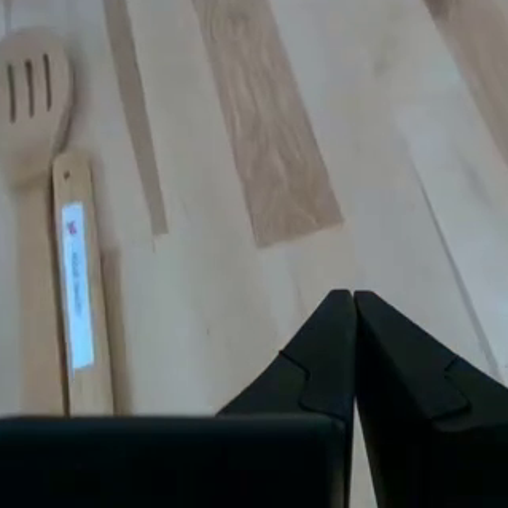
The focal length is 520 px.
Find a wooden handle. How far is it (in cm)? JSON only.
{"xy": [89, 382], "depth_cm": 25.2}
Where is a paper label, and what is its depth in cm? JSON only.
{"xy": [75, 260], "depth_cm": 27.5}
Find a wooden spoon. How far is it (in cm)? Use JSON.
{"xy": [29, 83], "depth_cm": 32.6}
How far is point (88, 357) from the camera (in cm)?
25.7
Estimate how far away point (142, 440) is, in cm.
3.5
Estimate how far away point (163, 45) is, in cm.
32.7
